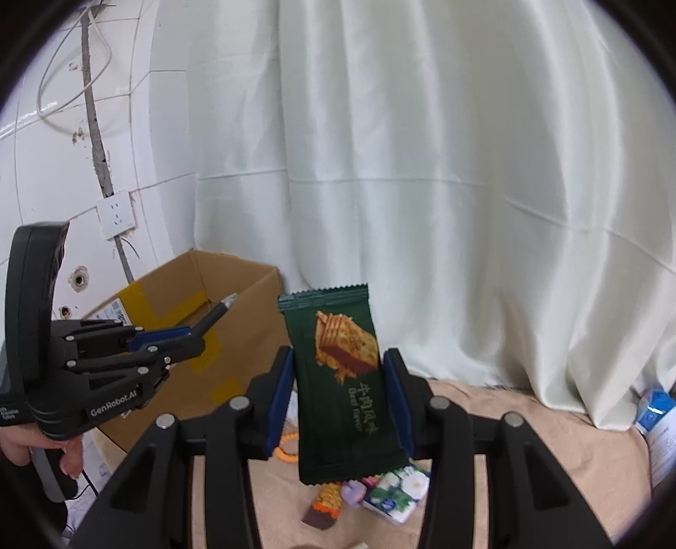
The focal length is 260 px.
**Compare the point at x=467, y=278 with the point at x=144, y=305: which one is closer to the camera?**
point at x=467, y=278

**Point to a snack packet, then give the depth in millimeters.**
x=342, y=380, 106 millimeters

